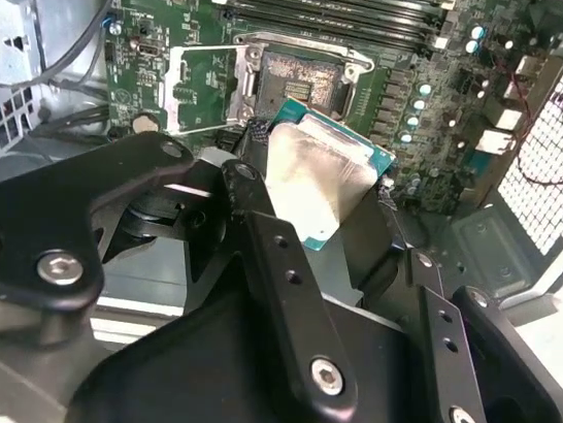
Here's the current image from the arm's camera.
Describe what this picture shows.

A black robotic gripper holds a computer processor with a silver metal top near the open socket of a green circuit board inside a metal case.

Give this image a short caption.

Robot gripper handling a computer processor

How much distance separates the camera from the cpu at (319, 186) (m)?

roughly 0.148 metres

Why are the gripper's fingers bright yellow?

The gripper's fingers aren't yellow; they are black.

